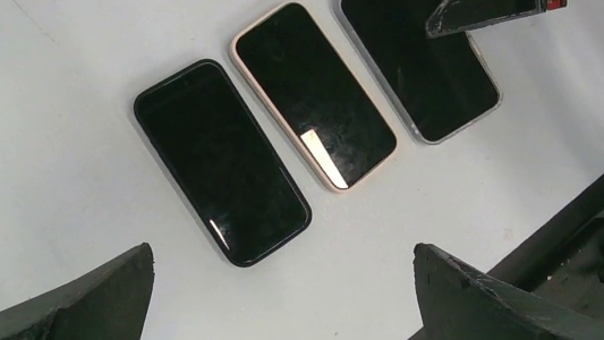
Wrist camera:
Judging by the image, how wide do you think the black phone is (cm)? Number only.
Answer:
7.6
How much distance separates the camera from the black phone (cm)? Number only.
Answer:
33.3
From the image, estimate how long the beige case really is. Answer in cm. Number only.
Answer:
15.0
